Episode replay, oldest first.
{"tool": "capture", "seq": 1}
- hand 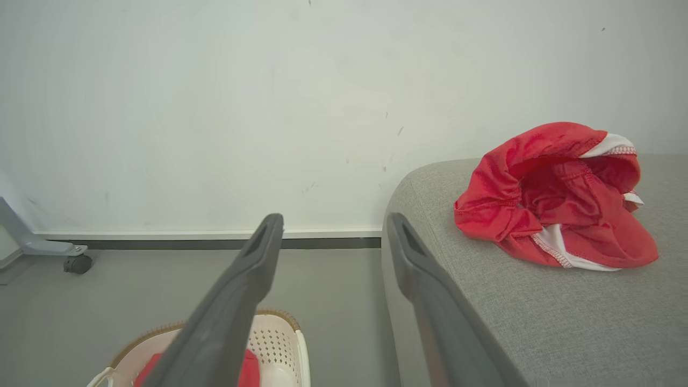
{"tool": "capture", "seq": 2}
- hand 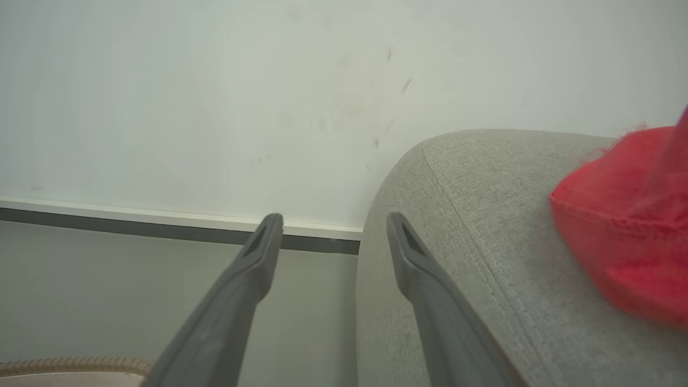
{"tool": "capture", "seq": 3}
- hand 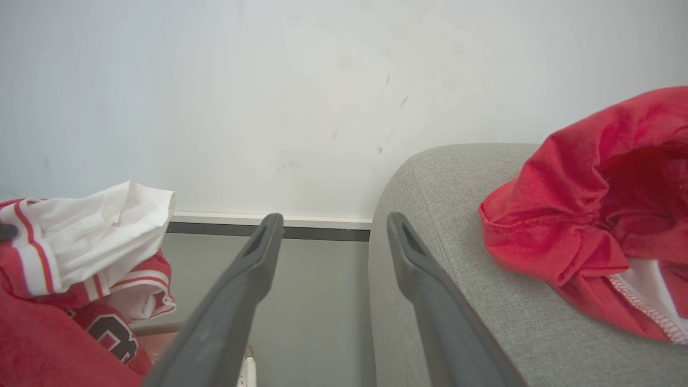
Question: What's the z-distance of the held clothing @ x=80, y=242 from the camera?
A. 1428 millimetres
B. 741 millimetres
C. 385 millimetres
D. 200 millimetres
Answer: D. 200 millimetres

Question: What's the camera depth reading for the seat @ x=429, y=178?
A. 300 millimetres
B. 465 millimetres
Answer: A. 300 millimetres

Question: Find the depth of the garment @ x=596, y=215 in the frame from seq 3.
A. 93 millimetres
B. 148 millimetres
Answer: B. 148 millimetres

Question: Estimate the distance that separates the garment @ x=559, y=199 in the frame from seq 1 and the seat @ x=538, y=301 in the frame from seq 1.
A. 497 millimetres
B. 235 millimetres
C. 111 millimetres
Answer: C. 111 millimetres

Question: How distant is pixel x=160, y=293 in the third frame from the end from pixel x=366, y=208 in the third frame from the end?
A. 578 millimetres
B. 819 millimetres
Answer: A. 578 millimetres

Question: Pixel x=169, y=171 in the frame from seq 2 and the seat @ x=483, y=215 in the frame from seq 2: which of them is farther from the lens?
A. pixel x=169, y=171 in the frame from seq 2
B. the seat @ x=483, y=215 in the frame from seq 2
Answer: A. pixel x=169, y=171 in the frame from seq 2

